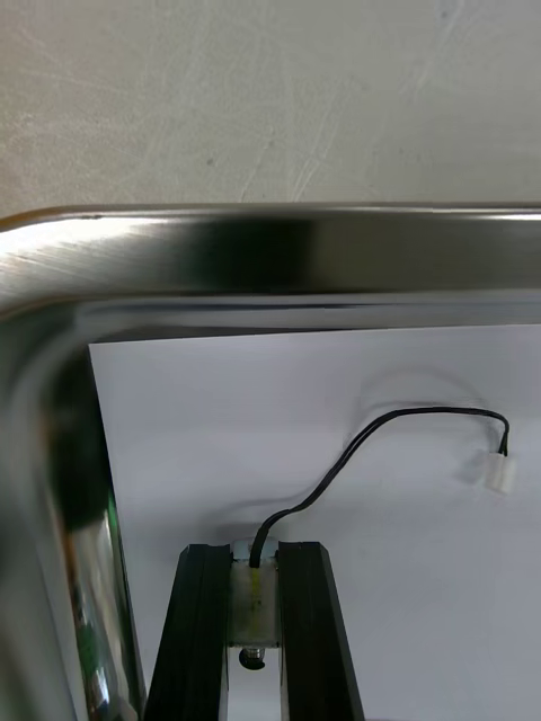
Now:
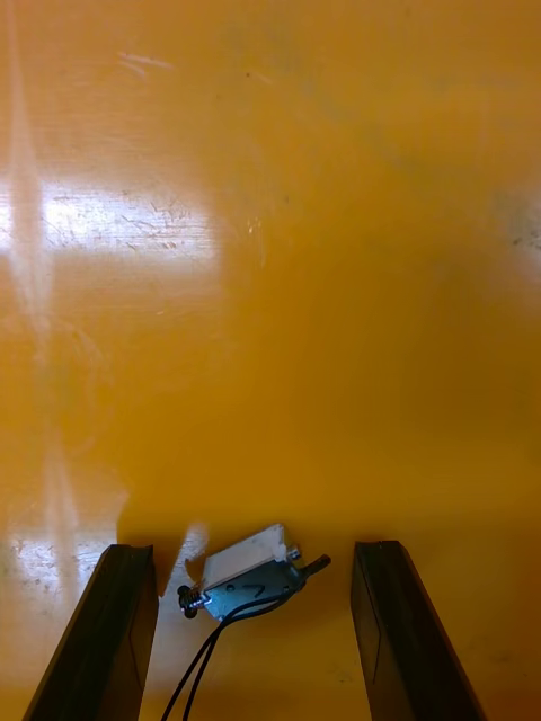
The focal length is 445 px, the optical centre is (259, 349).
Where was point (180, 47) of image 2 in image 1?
out of view
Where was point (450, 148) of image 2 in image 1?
out of view
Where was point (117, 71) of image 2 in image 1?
out of view
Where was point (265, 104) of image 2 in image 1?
out of view
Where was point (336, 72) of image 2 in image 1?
out of view
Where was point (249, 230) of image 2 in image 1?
out of view
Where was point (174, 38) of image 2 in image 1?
out of view
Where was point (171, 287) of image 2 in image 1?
out of view
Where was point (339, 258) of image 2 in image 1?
out of view
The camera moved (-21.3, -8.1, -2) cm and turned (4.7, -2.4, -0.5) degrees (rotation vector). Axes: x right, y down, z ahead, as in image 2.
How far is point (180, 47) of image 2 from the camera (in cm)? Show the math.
In image 1: out of view, so can't triangulate
Depth ≈ 7.9 cm
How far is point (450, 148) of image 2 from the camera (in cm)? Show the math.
In image 1: out of view, so can't triangulate
Depth ≈ 8.3 cm
